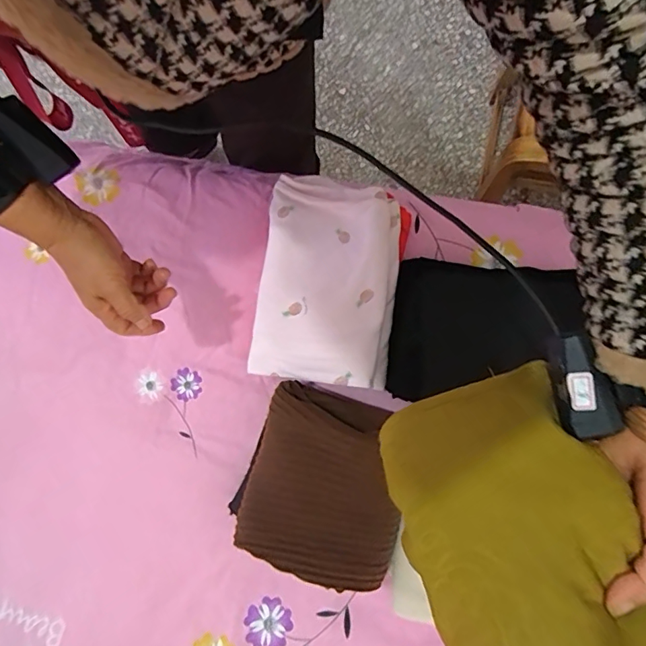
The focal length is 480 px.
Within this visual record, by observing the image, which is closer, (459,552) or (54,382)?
(459,552)

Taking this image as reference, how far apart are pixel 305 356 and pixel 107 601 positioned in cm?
43.6

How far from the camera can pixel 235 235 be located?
2.305 ft

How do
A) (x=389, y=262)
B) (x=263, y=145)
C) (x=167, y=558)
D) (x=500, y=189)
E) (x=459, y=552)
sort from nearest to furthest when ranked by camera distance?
(x=459, y=552)
(x=389, y=262)
(x=167, y=558)
(x=263, y=145)
(x=500, y=189)

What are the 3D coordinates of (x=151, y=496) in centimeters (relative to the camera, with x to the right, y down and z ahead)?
(-24.4, 24.8, 68.2)

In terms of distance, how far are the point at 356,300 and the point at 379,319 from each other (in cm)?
3.7

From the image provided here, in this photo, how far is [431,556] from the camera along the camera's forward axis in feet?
1.022

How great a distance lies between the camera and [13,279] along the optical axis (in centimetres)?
72.3

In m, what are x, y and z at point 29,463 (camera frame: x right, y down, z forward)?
(-0.429, 0.206, 0.701)

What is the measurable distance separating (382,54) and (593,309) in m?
1.202

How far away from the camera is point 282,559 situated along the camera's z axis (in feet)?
1.732

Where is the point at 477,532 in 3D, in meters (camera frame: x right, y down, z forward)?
(0.097, 0.131, 0.300)

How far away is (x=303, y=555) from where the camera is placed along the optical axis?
52.8 centimetres

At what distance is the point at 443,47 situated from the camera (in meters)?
1.251

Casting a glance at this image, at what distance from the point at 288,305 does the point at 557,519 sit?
0.405 metres

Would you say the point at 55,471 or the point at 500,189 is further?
the point at 500,189

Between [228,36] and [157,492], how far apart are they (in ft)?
2.008

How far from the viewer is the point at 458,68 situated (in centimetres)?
122.7

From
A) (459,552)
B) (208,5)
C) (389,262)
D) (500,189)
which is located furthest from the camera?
(500,189)

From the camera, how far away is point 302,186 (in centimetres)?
64.4

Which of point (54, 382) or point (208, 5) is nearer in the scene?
point (208, 5)

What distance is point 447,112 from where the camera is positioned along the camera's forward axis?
1.250m

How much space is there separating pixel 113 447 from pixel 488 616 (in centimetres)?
57.3
